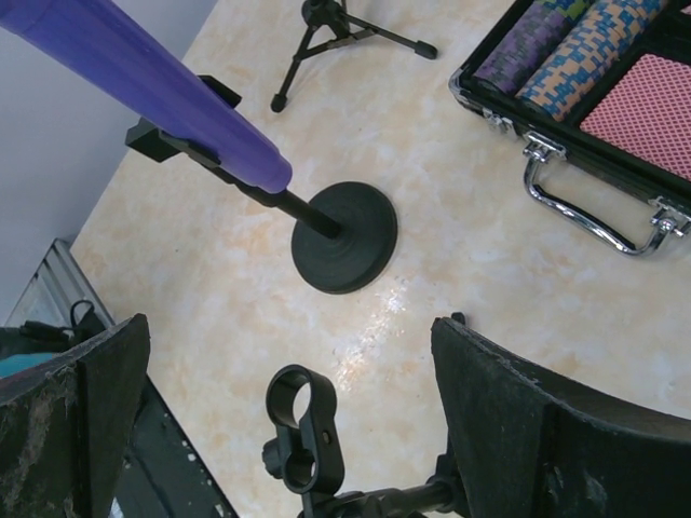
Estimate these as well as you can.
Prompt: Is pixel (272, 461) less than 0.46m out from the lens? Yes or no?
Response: Yes.

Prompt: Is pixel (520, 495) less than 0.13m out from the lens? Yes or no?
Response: Yes.

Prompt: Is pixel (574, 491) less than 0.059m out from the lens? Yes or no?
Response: No.

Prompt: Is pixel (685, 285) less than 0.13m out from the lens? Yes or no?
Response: No.

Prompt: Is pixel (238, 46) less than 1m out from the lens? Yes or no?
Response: Yes.

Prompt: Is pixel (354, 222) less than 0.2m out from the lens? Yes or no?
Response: No.

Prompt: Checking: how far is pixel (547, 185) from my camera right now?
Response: 0.370m.

